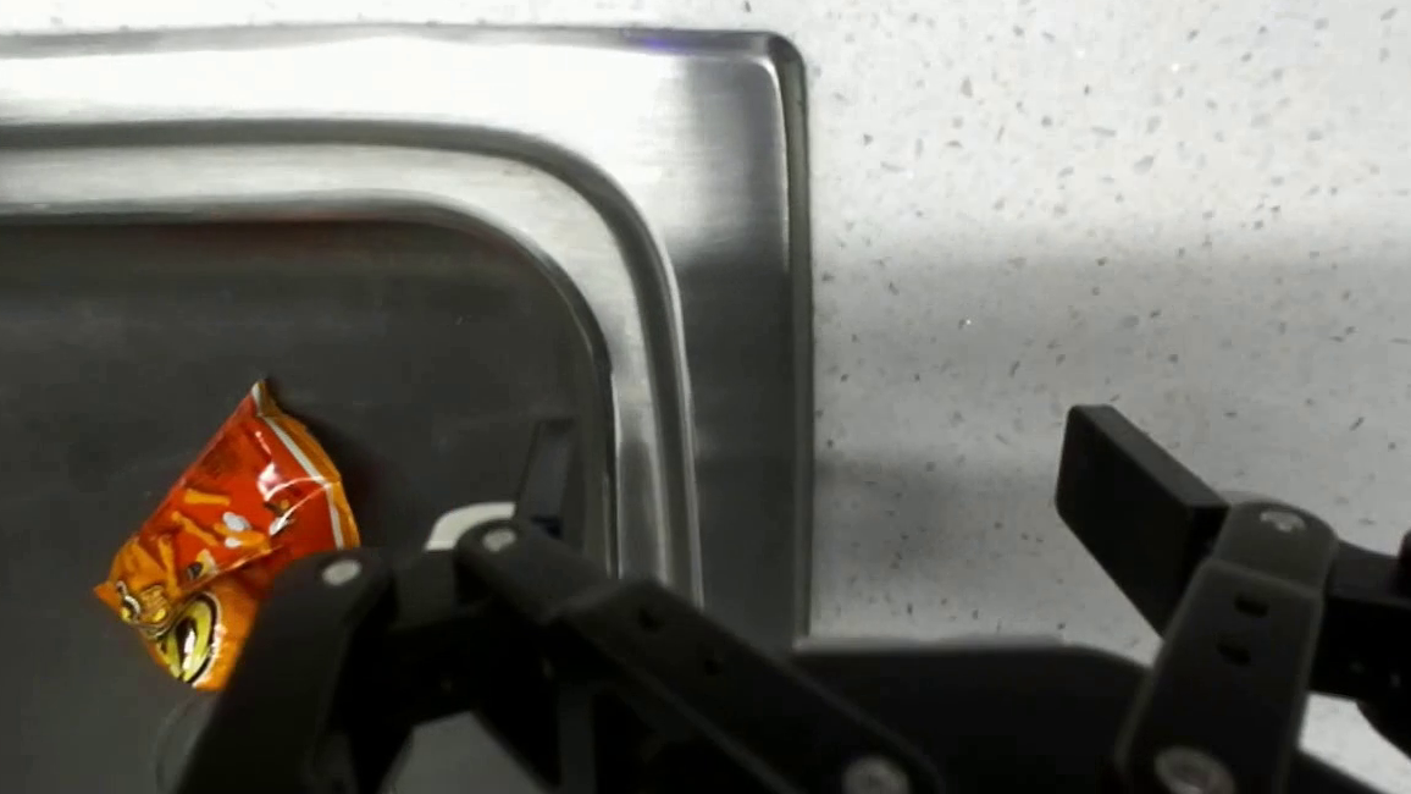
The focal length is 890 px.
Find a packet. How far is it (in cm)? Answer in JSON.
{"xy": [252, 511], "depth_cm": 34.5}
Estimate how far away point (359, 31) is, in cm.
20.1
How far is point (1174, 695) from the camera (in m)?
0.078
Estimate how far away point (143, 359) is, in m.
0.362
